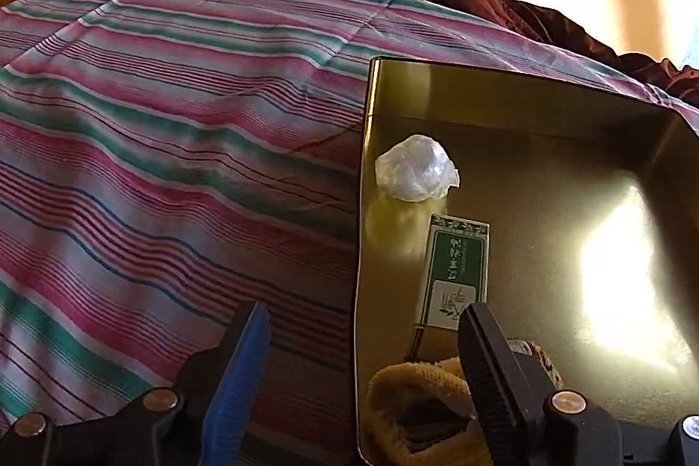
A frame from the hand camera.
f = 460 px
Prompt: Tell me if the green box at (456,271) would slide into a 5 centimeters opening without touching the sides. Answer yes or no.
Response: yes

Prompt: I need to know which is nearer the camera, the striped cloth at (104,118) or the white wad at (415,166). Answer in a sentence.
Response: Between the striped cloth at (104,118) and the white wad at (415,166), the one closer to the camera is the white wad.

Prompt: The green box at (456,271) or the tin at (522,110), which one's closer? Answer in a sentence.
Response: Comparing the tin at (522,110) and the green box at (456,271), the smaller distance from the camera belongs to the green box.

Prompt: Distance, the striped cloth at (104,118) to the green box at (456,271)? (in cm) A rough figure will do. Answer in a sentence.
Response: From the striped cloth at (104,118) to the green box at (456,271) it is 28 centimeters.

